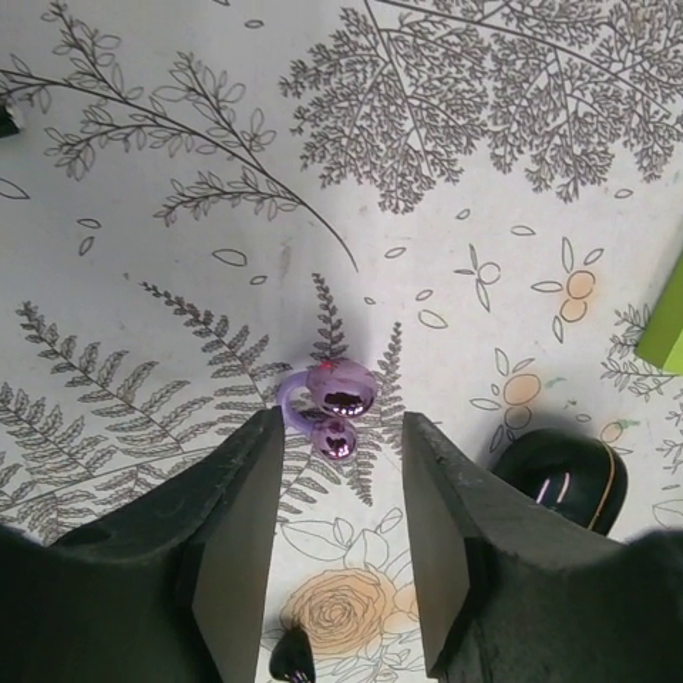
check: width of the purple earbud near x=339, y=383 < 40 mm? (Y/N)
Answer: Y
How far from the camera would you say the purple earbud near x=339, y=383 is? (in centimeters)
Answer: 16.3 cm
